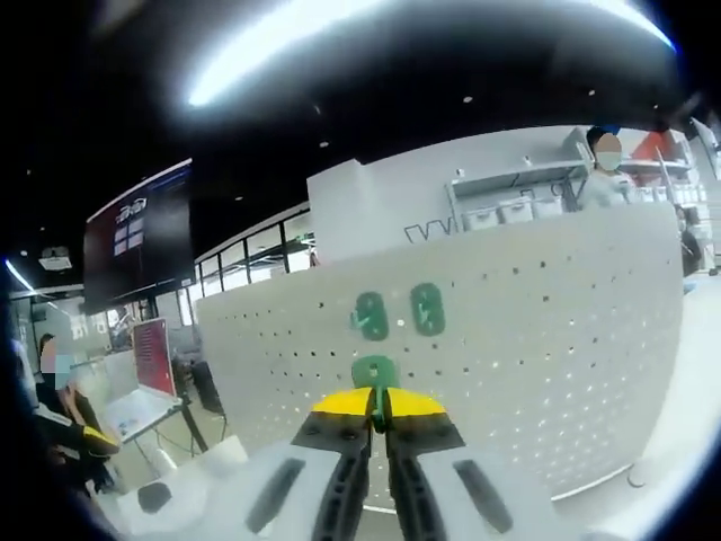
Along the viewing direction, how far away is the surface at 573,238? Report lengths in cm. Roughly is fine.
Its depth is about 15 cm.
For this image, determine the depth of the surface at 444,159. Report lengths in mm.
Around 2497 mm.
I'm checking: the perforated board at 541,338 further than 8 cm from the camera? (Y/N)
Y.
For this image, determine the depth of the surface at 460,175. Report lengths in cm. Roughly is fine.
Maybe 193 cm.
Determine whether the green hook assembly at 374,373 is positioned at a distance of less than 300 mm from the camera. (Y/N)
Y.
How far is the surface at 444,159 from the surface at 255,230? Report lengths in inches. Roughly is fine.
Estimated: 143 in.
